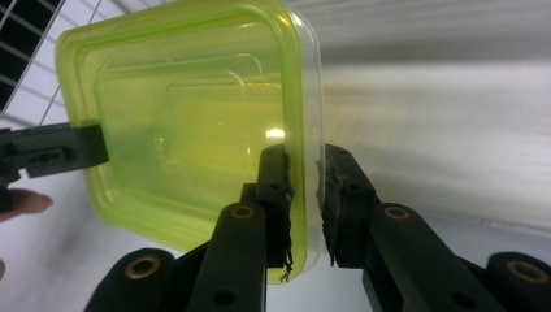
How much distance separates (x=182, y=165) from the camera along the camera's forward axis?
0.172 m

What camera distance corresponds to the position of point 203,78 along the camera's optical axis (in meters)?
0.152

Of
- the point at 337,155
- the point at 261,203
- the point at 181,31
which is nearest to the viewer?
the point at 261,203

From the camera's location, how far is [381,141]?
151 mm

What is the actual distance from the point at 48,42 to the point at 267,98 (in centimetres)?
24.8

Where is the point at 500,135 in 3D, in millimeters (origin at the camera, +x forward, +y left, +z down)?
(128, -103, -9)

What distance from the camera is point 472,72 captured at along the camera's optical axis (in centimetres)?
14.2

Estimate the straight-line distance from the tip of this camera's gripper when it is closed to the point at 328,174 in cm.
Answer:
2.2

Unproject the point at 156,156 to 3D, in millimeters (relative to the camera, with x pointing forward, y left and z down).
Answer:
(174, 73, 1)

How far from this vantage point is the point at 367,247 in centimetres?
7.7

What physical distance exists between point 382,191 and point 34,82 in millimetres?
300

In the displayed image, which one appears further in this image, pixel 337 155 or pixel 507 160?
pixel 507 160

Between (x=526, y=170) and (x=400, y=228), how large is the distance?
0.095 m

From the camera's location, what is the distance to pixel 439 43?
0.507 ft

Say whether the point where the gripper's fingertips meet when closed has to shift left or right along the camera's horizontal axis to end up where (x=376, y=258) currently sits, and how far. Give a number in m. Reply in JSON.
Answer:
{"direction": "right", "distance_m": 0.017}

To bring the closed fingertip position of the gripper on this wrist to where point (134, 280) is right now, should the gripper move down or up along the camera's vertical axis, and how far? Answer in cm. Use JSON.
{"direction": "down", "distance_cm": 1.8}

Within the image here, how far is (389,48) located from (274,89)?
0.082 metres

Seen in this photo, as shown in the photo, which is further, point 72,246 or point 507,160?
point 72,246

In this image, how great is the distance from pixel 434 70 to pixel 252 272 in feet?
0.486

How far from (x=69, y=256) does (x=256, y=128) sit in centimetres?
22.2

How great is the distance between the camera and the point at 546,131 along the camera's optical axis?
0.122 m

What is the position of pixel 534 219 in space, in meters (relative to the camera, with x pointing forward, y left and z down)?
(0.116, -0.107, 0.026)

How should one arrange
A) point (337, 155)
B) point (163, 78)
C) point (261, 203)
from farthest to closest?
point (163, 78) > point (337, 155) > point (261, 203)

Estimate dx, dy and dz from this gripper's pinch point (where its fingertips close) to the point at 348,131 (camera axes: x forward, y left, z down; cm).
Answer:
(4.8, -3.3, -2.0)

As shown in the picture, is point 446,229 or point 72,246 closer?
point 446,229

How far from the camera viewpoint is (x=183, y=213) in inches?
6.75

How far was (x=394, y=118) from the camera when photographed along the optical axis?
5.96 inches
